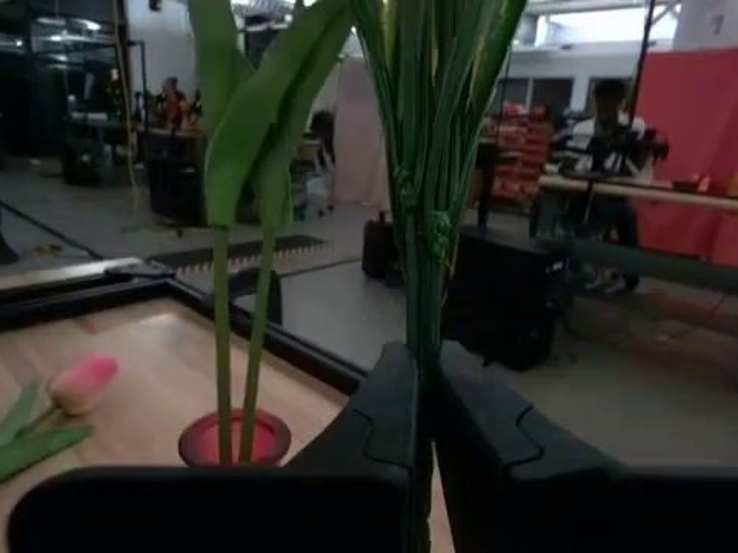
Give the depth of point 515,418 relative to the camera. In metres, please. 0.071
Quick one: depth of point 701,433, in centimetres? 177.6
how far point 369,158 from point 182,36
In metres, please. 2.220
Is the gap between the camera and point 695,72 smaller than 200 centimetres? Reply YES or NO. NO
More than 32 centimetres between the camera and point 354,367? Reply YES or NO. YES
